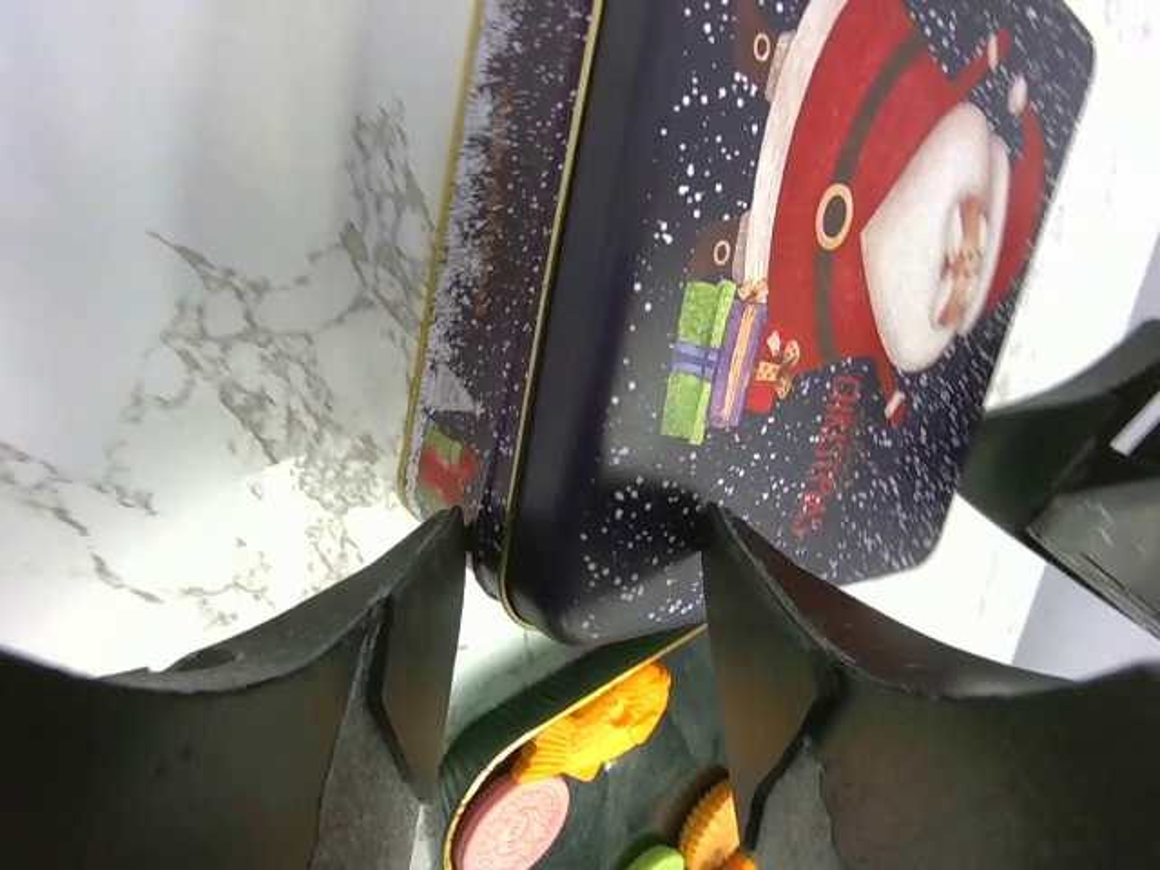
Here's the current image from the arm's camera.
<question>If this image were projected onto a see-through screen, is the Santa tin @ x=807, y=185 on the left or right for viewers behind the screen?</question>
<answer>Left</answer>
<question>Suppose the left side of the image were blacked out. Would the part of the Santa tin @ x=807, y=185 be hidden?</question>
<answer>No</answer>
